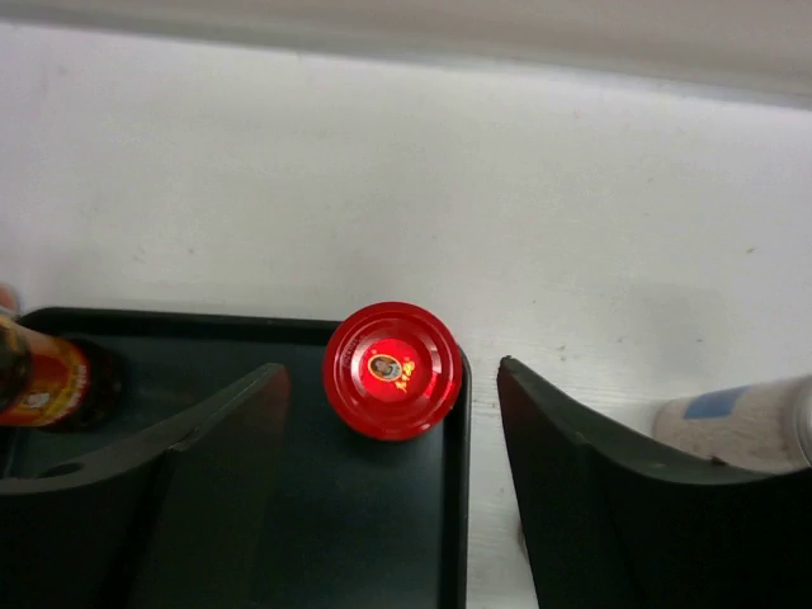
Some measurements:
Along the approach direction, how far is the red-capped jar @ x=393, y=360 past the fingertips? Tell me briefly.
It's 5.0 cm.
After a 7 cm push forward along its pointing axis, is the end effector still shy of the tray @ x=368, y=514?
no
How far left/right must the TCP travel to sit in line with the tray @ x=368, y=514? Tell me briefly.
That's 2.2 cm to the left.
